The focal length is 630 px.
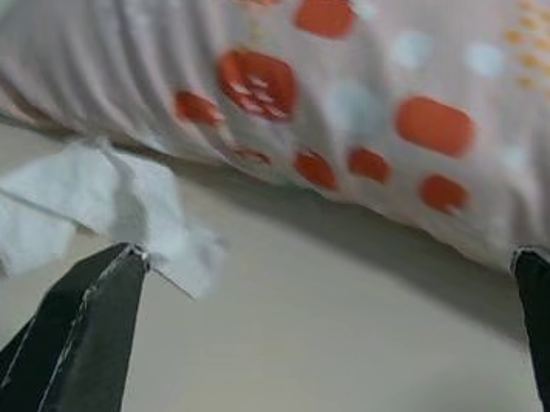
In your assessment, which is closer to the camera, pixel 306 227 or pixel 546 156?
pixel 546 156

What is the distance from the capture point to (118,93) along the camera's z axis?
356 millimetres

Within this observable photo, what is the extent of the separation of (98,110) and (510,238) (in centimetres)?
23.7

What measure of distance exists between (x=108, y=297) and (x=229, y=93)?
25.1 cm

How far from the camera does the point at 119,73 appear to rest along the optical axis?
351mm

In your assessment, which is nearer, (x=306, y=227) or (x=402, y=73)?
(x=402, y=73)

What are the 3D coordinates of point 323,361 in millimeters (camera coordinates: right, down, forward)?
(28, 89, 356)

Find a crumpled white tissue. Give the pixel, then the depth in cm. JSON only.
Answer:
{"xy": [91, 204], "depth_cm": 36.3}

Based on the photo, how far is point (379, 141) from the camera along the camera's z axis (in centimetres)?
30.9

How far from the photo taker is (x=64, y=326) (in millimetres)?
80

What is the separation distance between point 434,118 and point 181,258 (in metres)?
0.164

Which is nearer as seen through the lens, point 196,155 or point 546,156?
point 546,156

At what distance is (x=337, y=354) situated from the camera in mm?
359

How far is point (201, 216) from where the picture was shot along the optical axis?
38.2 centimetres

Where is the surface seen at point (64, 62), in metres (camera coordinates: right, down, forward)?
(-0.122, -0.083, 0.364)

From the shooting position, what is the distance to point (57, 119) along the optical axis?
0.382 m

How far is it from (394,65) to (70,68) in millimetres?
186

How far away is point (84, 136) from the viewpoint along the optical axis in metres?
0.385
